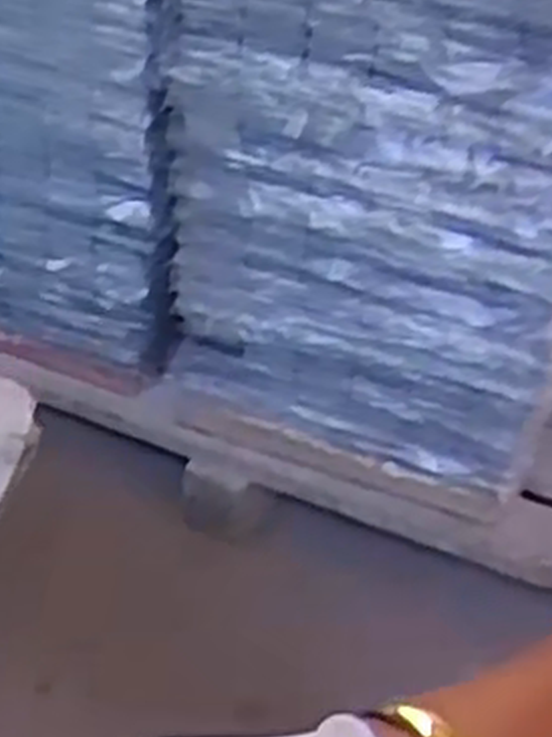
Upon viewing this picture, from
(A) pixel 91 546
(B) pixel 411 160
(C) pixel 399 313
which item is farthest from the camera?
(A) pixel 91 546

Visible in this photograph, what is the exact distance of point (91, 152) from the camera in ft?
3.682

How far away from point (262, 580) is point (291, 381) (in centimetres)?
19.1

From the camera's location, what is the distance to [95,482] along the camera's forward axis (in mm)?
1237

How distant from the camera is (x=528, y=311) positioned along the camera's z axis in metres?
0.994

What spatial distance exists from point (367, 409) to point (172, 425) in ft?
0.696

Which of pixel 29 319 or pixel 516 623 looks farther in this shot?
pixel 29 319

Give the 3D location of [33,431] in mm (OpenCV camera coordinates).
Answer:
(-127, 33, 642)

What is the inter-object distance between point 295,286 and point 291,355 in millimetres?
79

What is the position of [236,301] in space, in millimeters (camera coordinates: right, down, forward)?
(-36, -62, 1137)

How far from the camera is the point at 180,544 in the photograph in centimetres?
121.3

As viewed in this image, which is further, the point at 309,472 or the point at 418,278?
the point at 309,472

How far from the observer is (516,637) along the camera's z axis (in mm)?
1115

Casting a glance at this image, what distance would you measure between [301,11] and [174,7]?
116 mm

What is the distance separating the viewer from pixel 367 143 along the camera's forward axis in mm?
962

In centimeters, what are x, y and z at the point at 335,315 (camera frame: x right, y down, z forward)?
(5.1, -4.7, 109.6)

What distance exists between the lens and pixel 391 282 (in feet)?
3.433

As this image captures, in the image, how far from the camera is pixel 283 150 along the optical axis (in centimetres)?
100.1

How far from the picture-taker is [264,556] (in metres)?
1.200

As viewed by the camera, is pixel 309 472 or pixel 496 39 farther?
pixel 309 472

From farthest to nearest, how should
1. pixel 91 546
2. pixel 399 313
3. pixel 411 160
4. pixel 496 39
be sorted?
pixel 91 546, pixel 399 313, pixel 411 160, pixel 496 39

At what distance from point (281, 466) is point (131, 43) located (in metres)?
0.424

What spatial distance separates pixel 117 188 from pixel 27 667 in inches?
17.44
